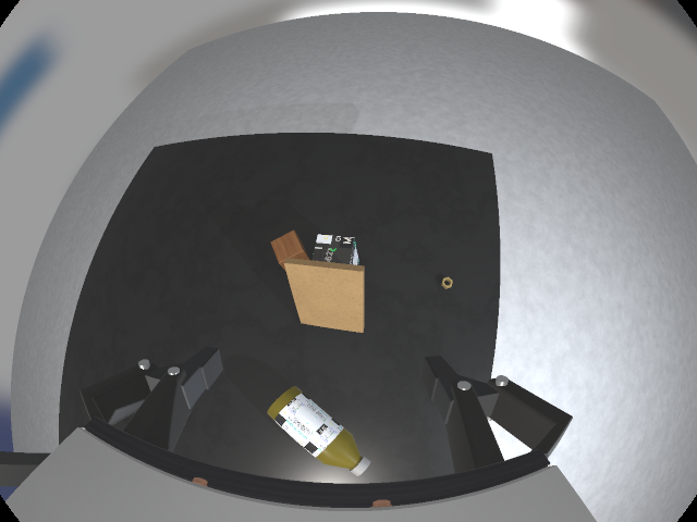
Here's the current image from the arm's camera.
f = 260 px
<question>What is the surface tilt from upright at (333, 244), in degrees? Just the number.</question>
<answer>90</answer>
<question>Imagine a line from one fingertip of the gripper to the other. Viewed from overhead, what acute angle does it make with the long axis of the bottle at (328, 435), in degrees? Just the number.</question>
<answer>39</answer>
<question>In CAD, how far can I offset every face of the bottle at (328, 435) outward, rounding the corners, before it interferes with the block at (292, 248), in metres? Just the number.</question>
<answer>0.190</answer>
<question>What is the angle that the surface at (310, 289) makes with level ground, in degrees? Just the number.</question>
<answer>63</answer>
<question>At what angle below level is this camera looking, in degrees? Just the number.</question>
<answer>66</answer>
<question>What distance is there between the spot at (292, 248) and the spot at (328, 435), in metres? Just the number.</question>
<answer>0.285</answer>
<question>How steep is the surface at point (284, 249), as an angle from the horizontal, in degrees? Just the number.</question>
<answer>0</answer>
